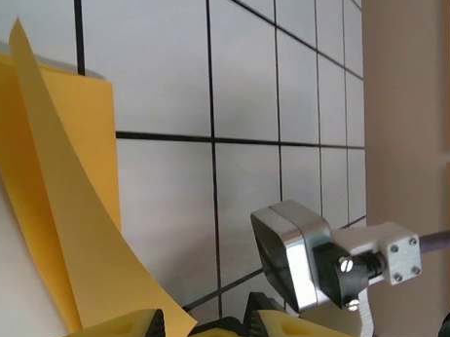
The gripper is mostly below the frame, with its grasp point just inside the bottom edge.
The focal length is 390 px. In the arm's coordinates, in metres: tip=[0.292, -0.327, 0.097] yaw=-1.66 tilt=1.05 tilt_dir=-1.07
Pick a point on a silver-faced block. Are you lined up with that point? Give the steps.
Silver-faced block: at (297, 258)
Where the gripper would land if lowered straight down: (13, 284)
Error right in the image ≈ 0.080 m
Error up in the image ≈ 0.007 m
Image right, in the arm's axes = (cos(yaw), sin(yaw)) = (cos(-1.66), sin(-1.66)) = (-0.089, -0.996)
Image up, in the arm's axes = (-sin(yaw), cos(yaw)) = (0.996, -0.089)
Move = error right × image right + error up × image up = 0.080 × (-0.089, -0.996) + 0.007 × (0.996, -0.089) = (0.000, -0.080) m
New position = tip + move = (0.292, -0.327) + (0.000, -0.080) = (0.292, -0.407) m
Length of the move = √(0.000² + (-0.080)²) = 0.080 m
Lined up (within 0.02 m)? 0.080 ≥ 0.02, so no
